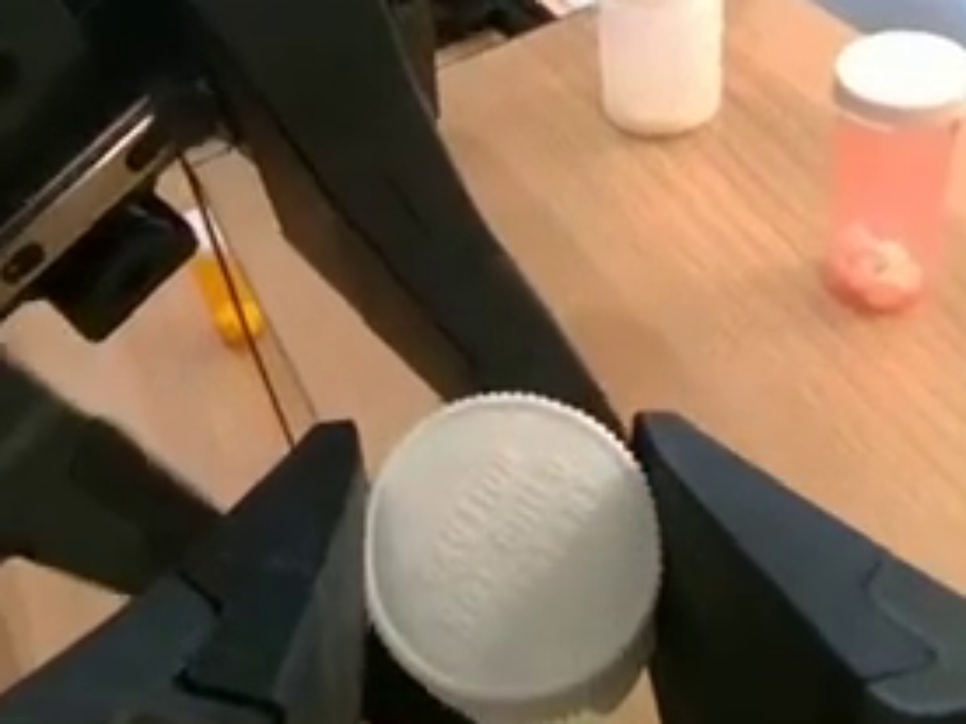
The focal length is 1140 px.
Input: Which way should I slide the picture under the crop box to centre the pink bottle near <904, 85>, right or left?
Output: Left.
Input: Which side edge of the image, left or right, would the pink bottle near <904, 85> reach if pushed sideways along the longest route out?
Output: Left.
